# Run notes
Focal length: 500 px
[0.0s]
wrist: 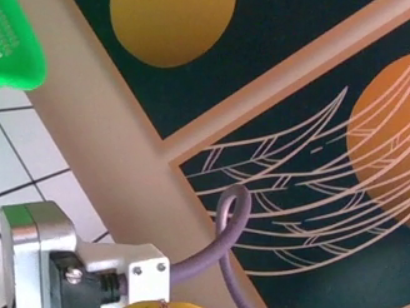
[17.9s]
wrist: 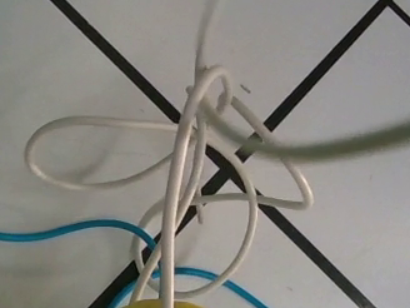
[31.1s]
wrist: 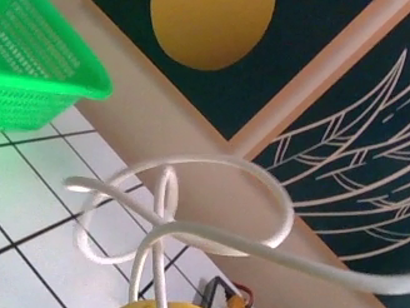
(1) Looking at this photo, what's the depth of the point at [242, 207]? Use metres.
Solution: 0.706m.
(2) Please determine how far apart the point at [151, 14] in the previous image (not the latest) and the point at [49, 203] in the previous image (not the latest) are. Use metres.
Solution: 0.069m.
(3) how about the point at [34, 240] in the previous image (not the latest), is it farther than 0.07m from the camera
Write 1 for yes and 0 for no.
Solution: 1
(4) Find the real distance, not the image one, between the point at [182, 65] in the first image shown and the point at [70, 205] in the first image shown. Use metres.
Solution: 0.243m.
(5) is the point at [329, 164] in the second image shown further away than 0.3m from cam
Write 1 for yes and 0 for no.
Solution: 0
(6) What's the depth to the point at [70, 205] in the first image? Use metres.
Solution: 0.613m.
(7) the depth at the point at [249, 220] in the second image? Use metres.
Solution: 0.145m.
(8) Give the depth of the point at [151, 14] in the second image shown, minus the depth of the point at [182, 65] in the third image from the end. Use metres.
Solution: -0.526m.
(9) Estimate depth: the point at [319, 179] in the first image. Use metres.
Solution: 0.664m.
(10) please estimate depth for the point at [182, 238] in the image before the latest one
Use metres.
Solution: 0.135m.
